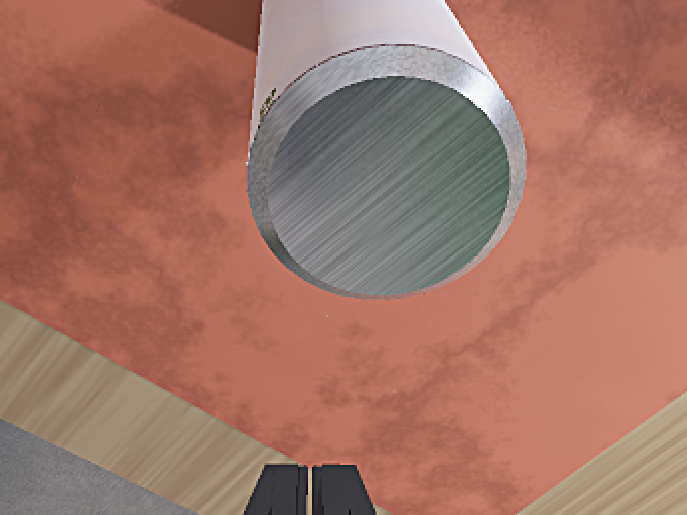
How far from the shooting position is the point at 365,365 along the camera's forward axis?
0.342 m

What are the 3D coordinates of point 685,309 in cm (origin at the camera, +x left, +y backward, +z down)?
(-14.4, -33.6, 2.2)

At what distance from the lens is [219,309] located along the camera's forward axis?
322 millimetres

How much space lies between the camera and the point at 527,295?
1.075 ft

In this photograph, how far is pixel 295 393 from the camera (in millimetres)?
348

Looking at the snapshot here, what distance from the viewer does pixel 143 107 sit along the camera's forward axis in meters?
0.276

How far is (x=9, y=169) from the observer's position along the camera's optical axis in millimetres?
285

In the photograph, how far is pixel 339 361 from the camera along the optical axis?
0.340 metres

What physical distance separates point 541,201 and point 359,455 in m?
0.149

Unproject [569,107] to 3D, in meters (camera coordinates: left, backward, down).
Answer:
(-0.080, -0.286, -0.053)

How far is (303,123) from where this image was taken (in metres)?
0.140
